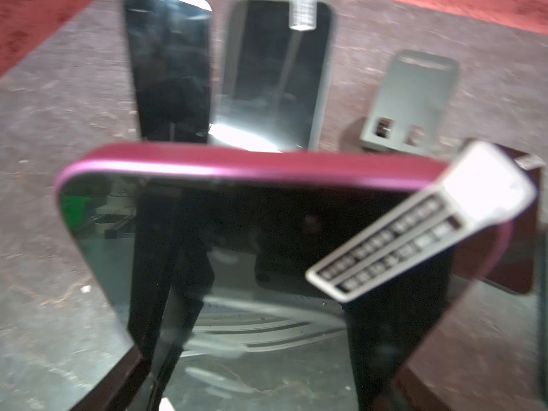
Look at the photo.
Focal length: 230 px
How far from the camera would you say the spot at pixel (316, 123) is? [cm]
Depth: 14.7 centimetres.
Between the spot at pixel (250, 94) and the spot at pixel (17, 324), which is at greater depth?
Looks like the spot at pixel (17, 324).
What's the depth to the spot at pixel (459, 120)? [cm]
Depth: 29.9 centimetres.
Give the depth of the spot at pixel (15, 260) relative to the camera. [cm]
Roughly 22.1 centimetres from the viewpoint.
Is the separation between the spot at pixel (464, 26) and the camera under 70 centimetres? Return a boolean.
True
Depth to the spot at pixel (498, 326), please. [cm]
21.4 centimetres or so.
Based on this photo, what's the distance between the spot at pixel (250, 94) and the spot at pixel (464, 26)? [cm]
My estimate is 41.3 centimetres.
